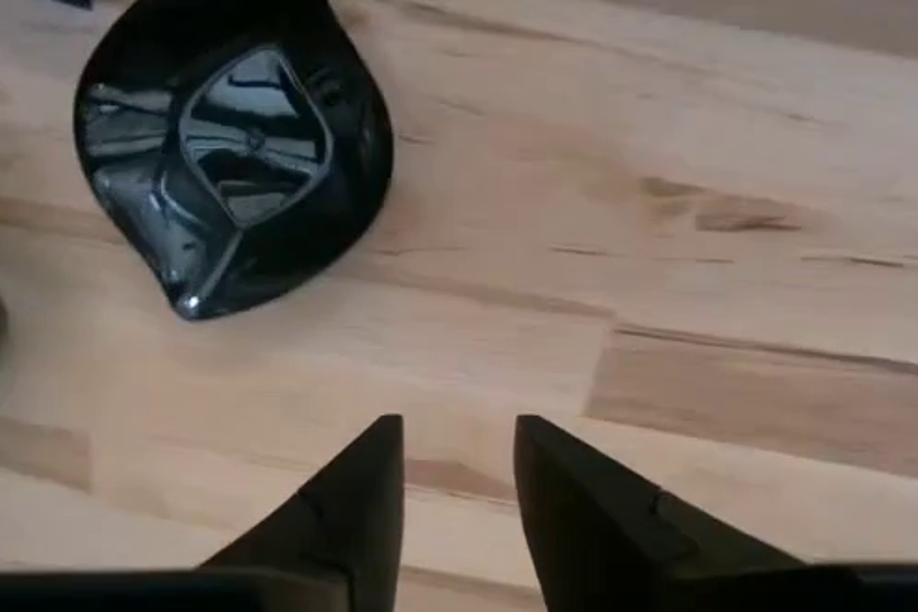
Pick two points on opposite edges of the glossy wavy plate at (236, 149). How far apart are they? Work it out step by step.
Actual size ≈ 8.6 cm
Edge pixels: (105, 210), (360, 59)
Size in pixels = √((360 − 105)² + (210 − 59)²) = 296 px
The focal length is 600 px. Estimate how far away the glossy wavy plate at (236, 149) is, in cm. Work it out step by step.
Distance from the camera = focal length × actual size ÷ size in pixels = 600 × 8.6 ÷ 296 = 17.4 cm
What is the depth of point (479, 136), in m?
0.186
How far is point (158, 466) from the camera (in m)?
0.251
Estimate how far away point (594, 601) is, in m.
0.072
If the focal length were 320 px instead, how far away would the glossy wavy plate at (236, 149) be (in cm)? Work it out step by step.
Distance from the camera = focal length × actual size ÷ size in pixels = 320 × 8.6 ÷ 296 = 9.3 cm
